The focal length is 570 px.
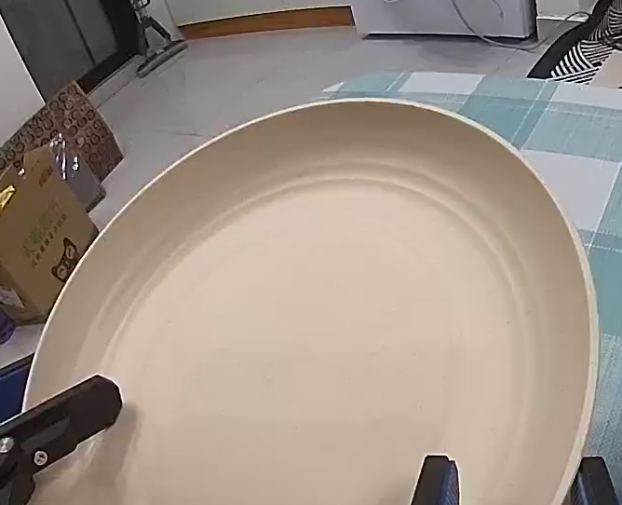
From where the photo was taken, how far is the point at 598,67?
1.284 meters

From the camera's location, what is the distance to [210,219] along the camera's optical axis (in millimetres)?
228

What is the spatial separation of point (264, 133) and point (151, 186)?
0.163 feet

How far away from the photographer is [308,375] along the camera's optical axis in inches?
6.80

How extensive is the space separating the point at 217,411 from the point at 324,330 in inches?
1.76

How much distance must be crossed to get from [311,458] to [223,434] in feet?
0.113

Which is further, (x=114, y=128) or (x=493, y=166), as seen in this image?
(x=114, y=128)

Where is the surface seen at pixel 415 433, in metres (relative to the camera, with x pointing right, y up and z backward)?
(0.027, -0.049, -0.146)

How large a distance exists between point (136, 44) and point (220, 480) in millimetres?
2711

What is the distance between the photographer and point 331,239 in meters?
0.200

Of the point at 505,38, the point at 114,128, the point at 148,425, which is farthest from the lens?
the point at 114,128

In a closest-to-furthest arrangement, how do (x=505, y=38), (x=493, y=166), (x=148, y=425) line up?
1. (x=493, y=166)
2. (x=148, y=425)
3. (x=505, y=38)

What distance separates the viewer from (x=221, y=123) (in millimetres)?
1761

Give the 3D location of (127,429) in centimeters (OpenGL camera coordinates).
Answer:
(-7.0, -5.9, -19.4)

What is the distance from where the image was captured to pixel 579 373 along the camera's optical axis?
117 mm

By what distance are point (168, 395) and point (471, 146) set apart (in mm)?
132

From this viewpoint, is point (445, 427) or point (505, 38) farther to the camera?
point (505, 38)

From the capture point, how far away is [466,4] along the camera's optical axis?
1515 mm

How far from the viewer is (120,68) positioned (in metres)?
2.515

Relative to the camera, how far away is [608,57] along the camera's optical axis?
51.41 inches

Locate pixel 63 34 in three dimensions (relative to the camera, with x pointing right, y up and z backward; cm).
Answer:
(-118.0, 96.7, -226.7)

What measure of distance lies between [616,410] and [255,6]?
231.9 cm

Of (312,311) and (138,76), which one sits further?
(138,76)
